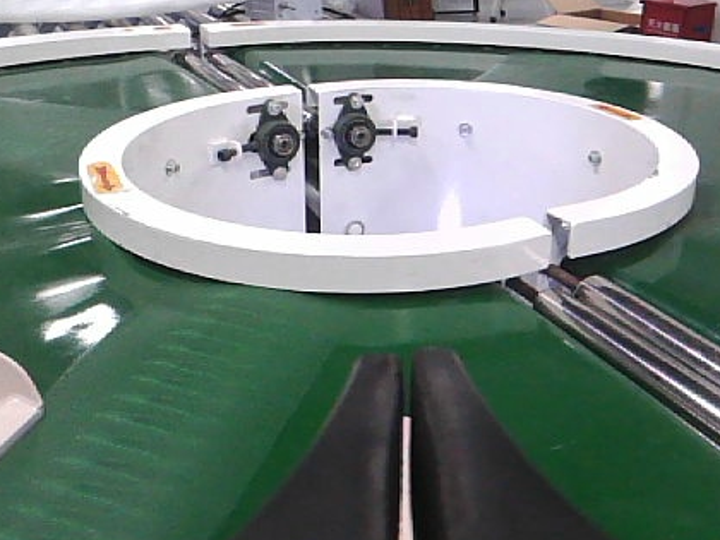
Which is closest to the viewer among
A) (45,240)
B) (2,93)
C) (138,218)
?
(138,218)

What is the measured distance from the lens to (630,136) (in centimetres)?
96.2

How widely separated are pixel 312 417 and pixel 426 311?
15.1cm

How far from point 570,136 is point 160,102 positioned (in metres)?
0.581

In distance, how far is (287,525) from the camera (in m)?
0.079

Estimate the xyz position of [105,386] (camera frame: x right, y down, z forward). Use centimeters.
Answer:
(-15.9, 7.3, 55.3)

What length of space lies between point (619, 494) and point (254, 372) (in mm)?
237

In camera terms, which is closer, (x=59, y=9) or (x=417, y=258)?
(x=417, y=258)

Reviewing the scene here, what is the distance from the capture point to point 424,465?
10.4 cm

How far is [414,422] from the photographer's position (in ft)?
0.350

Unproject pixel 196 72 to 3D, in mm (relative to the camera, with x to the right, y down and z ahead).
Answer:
(-272, -329, 1410)

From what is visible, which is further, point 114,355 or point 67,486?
point 114,355

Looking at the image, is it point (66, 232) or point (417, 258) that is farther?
point (66, 232)

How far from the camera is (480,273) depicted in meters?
0.660

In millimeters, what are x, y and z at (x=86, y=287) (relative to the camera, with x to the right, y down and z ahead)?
(-212, 13, 678)

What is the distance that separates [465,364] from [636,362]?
11.8cm

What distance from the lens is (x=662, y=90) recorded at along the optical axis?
132.0 cm

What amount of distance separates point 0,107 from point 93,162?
0.437 metres

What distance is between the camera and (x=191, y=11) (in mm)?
2007

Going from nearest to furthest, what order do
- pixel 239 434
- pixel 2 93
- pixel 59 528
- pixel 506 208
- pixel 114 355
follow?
pixel 59 528 < pixel 239 434 < pixel 114 355 < pixel 506 208 < pixel 2 93

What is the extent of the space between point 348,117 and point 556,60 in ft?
1.859

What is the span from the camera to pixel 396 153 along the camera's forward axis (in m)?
1.179

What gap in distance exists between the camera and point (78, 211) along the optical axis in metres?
0.818
